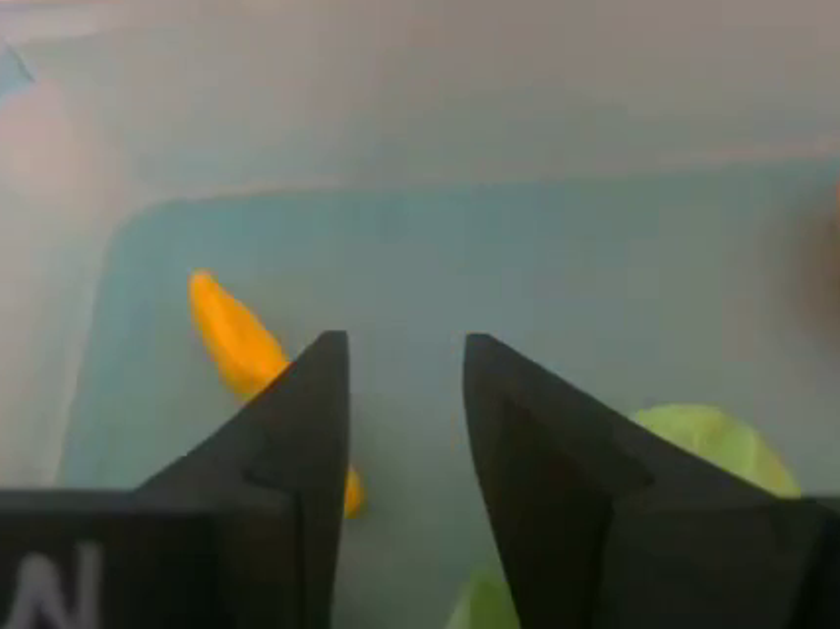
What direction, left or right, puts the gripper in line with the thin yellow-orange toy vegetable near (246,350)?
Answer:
That's left.
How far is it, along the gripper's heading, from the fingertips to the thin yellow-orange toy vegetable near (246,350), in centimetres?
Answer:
That'd be 3.6 centimetres.
